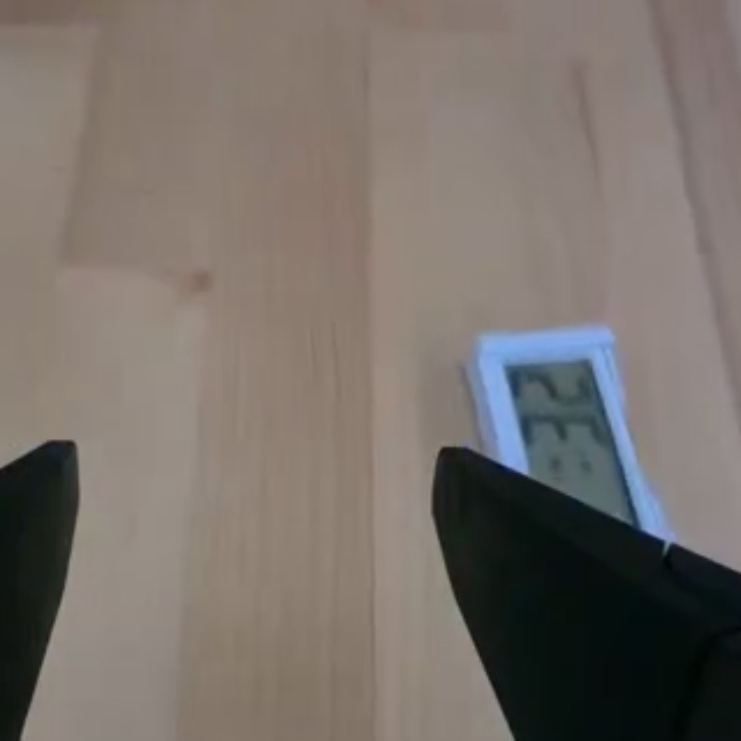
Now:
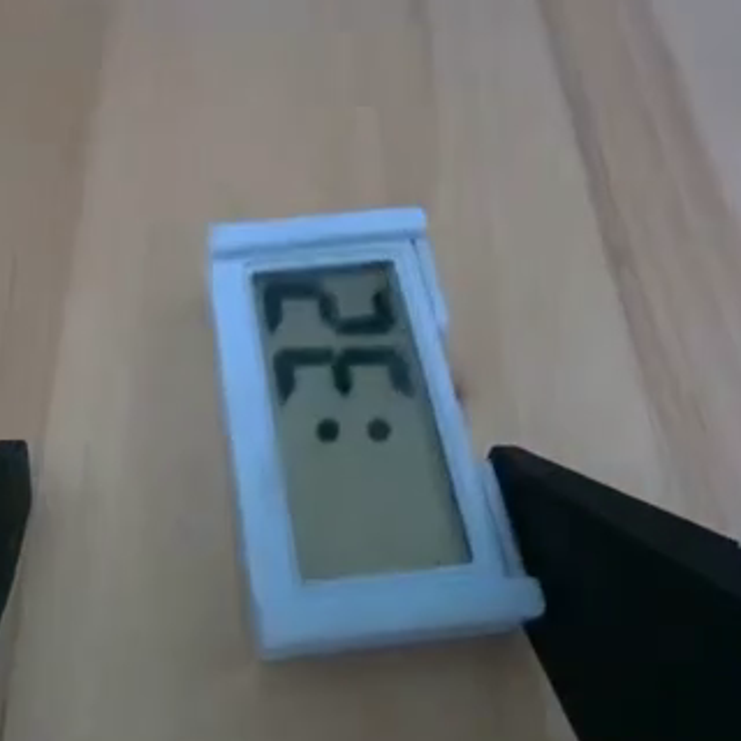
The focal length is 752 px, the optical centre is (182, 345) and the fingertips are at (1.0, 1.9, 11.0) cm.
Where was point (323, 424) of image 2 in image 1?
[553, 461]
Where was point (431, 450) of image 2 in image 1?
[618, 479]
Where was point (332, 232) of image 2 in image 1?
[553, 342]
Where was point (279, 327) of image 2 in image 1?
[522, 400]
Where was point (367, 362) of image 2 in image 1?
[576, 423]
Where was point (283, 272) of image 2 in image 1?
[523, 365]
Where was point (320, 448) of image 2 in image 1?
[553, 475]
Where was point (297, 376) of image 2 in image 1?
[535, 430]
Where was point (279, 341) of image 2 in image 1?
[523, 408]
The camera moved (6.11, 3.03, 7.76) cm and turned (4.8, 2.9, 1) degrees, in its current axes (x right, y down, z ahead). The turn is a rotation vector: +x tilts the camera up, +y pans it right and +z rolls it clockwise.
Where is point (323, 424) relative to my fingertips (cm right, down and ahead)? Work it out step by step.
Same point in image 1: (553, 461)
Lens distortion: small
With the camera's turn undone = (553, 461) rotated by (-4.8, -2.9, -1) degrees = (515, 517)
Parallax in x = 515 - 323 = 192 px
Pixels from centre = 515 - 182 = 333 px
Depth = (focal length * move right - pixels from centre * move ahead) / parallax = (752 * 6.11 - 333 * 7.76) / 192 = (4594.72 - 2584.08) / 192 = 2010.64 / 192 = 10.5 cm
Right of the camera = (x - centre x) * depth / focal length = (323 - 182) * 10.5 / 752 = 2.0 cm
Down from the camera = (y - centre y) * depth / focal length = (424 - 345) * 10.5 / 752 = 1.1 cm
Offset = (right, down, depth) - fingertips = (2.0, 1.1, 10.5) - (1.0, 1.9, 11.0) = (1.0, -0.8, -0.5) cm
Would the fingertips close on that exact spot? yes
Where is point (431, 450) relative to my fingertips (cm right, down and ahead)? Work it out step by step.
Same point in image 1: (618, 479)
Lens distortion: small
With the camera's turn undone = (618, 479) rotated by (-4.8, -2.9, -1) degrees = (579, 533)
Parallax in x = 579 - 431 = 148 px
Pixels from centre = 579 - 182 = 397 px
Depth = (focal length * move right - pixels from centre * move ahead) / parallax = (752 * 6.11 - 397 * 7.76) / 148 = (4594.72 - 3080.72) / 148 = 1514 / 148 = 10.2 cm
Right of the camera = (x - centre x) * depth / focal length = (431 - 182) * 10.2 / 752 = 3.4 cm
Down from the camera = (y - centre y) * depth / focal length = (450 - 345) * 10.2 / 752 = 1.4 cm
Offset = (right, down, depth) - fingertips = (3.4, 1.4, 10.2) - (1.0, 1.9, 11.0) = (2.4, -0.5, -0.8) cm
Would the fingertips close on that exact spot? maybe
